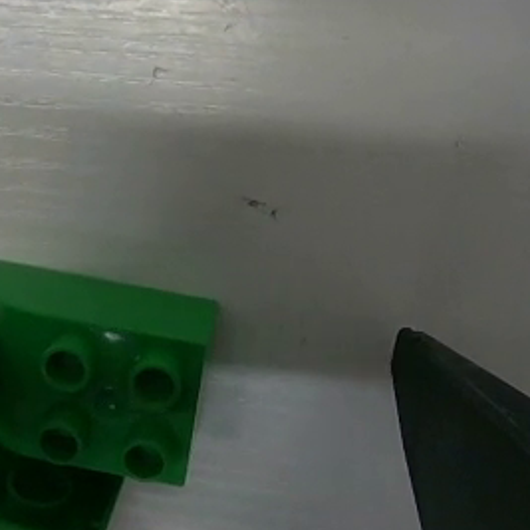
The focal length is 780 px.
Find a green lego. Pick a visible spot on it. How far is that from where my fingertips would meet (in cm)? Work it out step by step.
Where the fingertips would meet: at (181, 350), depth ≈ 14.9 cm
Green lego: at (90, 360), depth ≈ 13.6 cm
Forward = object depth − fingertip depth = 13.6 − 14.9 = -1.3 cm
Right of the fingertips ≈ -1.5 cm
Down from the fingertips ≈ 0.0 cm
Distance = √(forward² + right² + down²) = √((-1.3)² + (-1.5)² + 0.0²) = 2.0 cm
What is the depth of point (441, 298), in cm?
14.7
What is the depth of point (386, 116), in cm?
13.7
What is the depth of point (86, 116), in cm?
14.3
